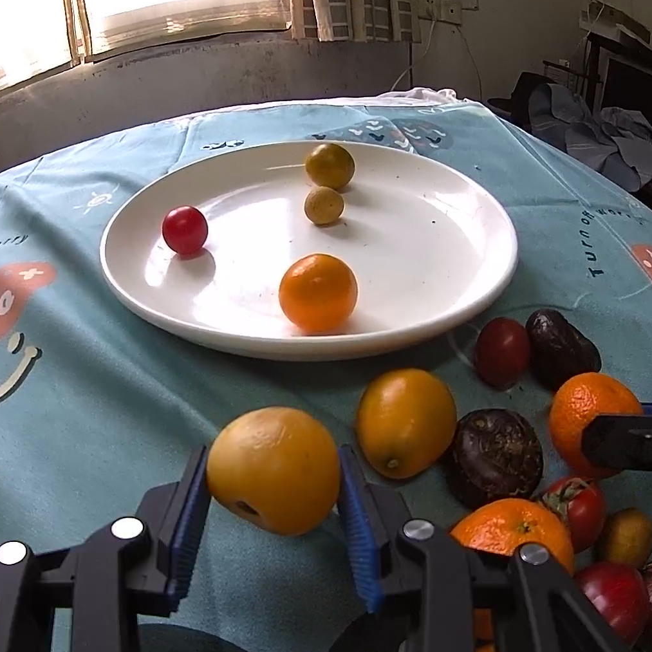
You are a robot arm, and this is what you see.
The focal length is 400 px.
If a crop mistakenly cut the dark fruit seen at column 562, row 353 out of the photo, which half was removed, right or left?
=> Right
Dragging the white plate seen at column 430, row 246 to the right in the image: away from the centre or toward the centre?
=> Away from the centre
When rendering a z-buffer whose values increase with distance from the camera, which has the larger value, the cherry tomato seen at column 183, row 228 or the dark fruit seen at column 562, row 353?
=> The cherry tomato
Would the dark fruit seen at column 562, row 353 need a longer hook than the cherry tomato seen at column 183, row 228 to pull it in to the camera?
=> No
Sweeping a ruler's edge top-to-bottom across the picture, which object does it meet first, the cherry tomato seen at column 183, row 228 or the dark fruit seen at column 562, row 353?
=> The cherry tomato
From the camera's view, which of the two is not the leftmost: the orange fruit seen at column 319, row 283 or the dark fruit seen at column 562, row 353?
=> The dark fruit
